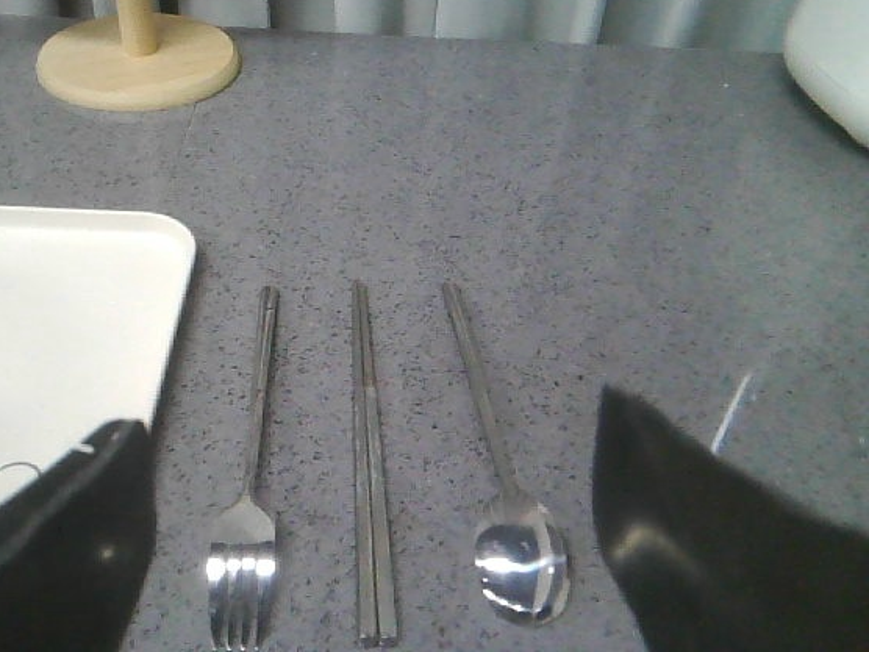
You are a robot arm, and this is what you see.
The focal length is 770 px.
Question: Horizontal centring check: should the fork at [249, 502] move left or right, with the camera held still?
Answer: right

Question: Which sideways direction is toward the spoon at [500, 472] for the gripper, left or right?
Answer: right

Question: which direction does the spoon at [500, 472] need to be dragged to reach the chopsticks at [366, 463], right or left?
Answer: left

